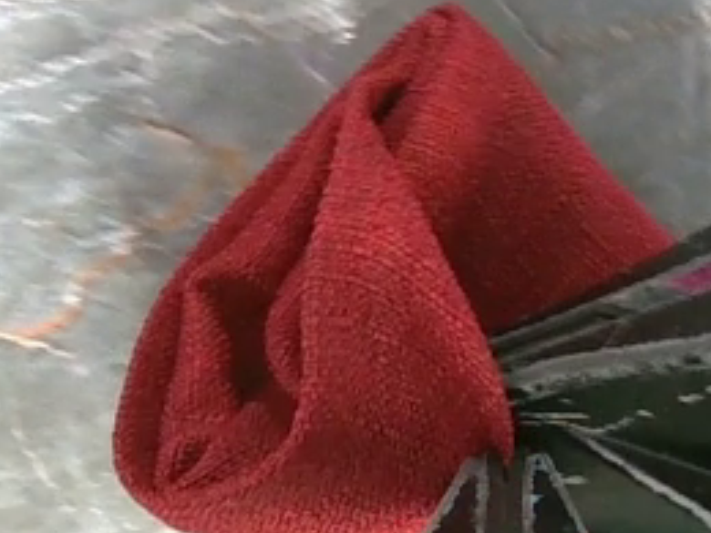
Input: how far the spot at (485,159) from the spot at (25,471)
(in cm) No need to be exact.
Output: 8
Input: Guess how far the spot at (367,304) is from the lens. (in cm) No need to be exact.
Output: 14
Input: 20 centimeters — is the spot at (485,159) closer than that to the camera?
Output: yep
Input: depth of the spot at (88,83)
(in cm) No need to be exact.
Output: 15
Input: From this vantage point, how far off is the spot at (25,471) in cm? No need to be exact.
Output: 17
